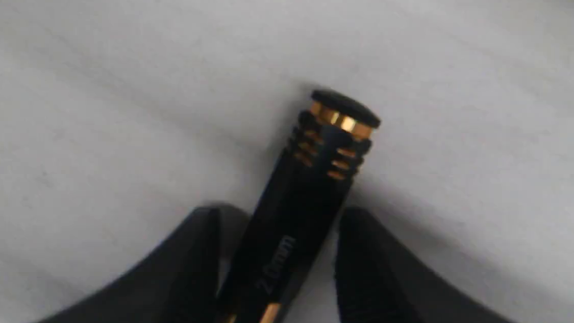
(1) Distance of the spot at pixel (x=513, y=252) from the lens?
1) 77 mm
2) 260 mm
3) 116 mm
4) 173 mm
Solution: 3
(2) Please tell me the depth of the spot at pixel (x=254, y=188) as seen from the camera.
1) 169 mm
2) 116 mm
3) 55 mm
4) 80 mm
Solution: 2
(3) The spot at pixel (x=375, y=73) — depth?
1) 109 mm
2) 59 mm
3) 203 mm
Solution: 1
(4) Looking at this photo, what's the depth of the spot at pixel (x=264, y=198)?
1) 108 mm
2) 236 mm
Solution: 1
